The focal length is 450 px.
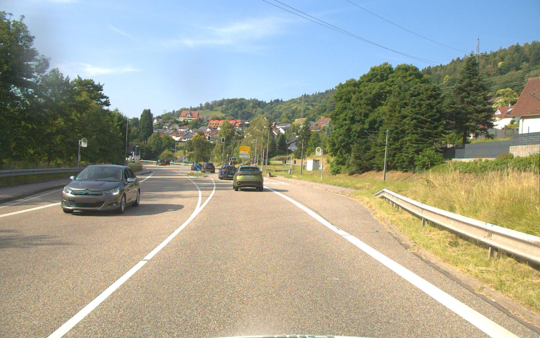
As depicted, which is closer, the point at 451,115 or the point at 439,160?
the point at 439,160

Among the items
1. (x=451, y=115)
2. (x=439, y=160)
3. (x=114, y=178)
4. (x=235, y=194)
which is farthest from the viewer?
(x=451, y=115)

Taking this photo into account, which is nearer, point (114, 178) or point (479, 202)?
point (479, 202)

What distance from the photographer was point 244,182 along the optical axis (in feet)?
85.6

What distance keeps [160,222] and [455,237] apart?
7529mm

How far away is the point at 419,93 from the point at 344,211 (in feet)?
189

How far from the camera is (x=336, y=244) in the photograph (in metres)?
9.06

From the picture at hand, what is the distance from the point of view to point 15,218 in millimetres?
12404

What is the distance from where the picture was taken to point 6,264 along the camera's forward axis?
6.92 meters

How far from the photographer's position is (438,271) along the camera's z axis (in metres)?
6.83

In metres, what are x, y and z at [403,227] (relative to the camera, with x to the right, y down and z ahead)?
(3.04, 1.37, 10.72)

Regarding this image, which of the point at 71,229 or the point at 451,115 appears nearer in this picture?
the point at 71,229

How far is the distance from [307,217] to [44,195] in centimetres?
1345

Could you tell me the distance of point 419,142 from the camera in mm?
66361

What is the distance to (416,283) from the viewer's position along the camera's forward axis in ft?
20.1

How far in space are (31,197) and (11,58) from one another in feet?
46.7

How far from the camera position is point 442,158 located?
206ft

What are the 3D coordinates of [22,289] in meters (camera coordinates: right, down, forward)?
(-3.14, 1.46, 5.65)

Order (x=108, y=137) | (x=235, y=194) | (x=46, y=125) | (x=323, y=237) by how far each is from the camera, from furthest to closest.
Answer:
1. (x=108, y=137)
2. (x=46, y=125)
3. (x=235, y=194)
4. (x=323, y=237)

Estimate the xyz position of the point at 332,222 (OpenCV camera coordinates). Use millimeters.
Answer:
(1657, 1514, 12941)

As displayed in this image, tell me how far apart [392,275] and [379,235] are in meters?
3.88

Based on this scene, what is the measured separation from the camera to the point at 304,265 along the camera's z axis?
716cm

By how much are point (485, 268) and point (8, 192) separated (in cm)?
2023
